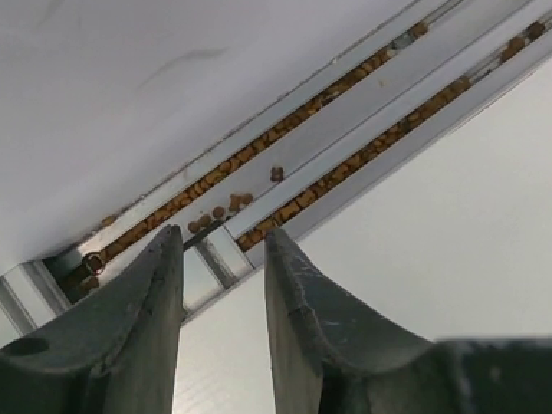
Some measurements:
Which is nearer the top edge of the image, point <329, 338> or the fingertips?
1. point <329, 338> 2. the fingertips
2.
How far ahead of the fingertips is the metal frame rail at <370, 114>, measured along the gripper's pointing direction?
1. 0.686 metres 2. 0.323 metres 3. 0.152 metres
3.
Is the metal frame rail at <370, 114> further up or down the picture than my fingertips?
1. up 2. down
1.
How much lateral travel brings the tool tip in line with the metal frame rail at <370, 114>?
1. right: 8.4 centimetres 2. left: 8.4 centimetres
1.
